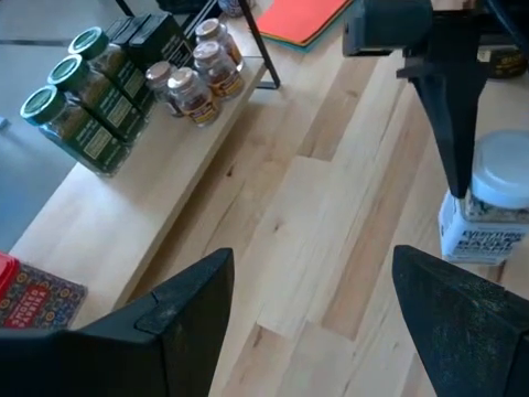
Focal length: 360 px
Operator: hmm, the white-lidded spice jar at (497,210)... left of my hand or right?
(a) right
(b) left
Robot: a
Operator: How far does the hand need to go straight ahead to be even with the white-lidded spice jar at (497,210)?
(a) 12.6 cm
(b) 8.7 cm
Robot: b
